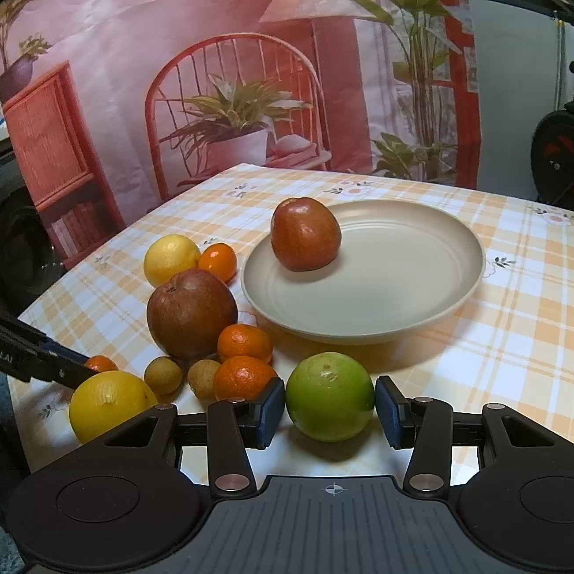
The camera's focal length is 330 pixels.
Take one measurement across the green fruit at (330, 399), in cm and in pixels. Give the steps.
True span ≈ 4.0 cm
Opposite edges: (330, 352), (330, 443)
Span in pixels = 443 - 352 = 91 px
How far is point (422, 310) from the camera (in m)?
0.230
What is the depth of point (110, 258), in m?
0.410
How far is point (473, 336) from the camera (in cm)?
20.8
